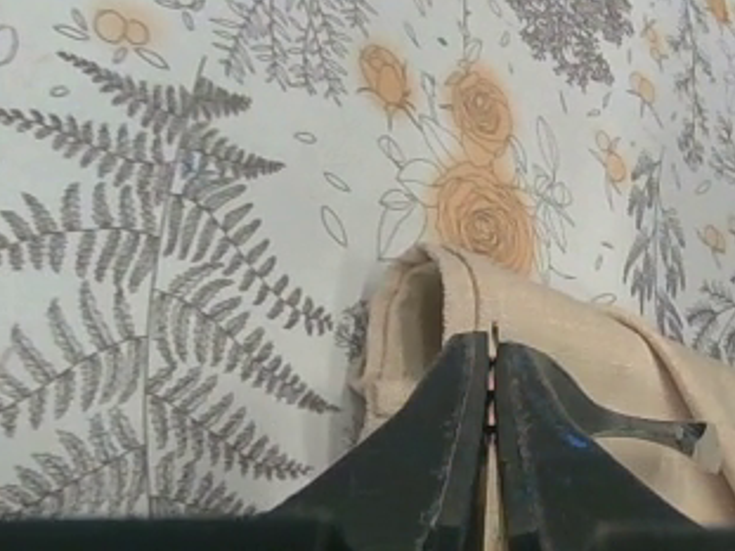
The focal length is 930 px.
Query: Camera distance of the spot at pixel (693, 5)? Measure in cm.
Result: 40.8 cm
Query: Along the viewing direction, how far away is the spot at pixel (651, 221)? Measure in cm.
Result: 34.8 cm
Query: Determine the distance from the spot at pixel (187, 344) to the spot at pixel (22, 289). Measure in cm.
Result: 3.8 cm
Query: hey which is further back, the spot at pixel (1, 344) or the spot at pixel (648, 289)
Result: the spot at pixel (648, 289)
Query: Let me check the distance from the spot at pixel (1, 344) to the spot at pixel (648, 289). Measure in cm.
Result: 22.2 cm
Query: How far does the spot at pixel (187, 344) lie from the point of view of this shot? Measure in cm.
Result: 22.8 cm
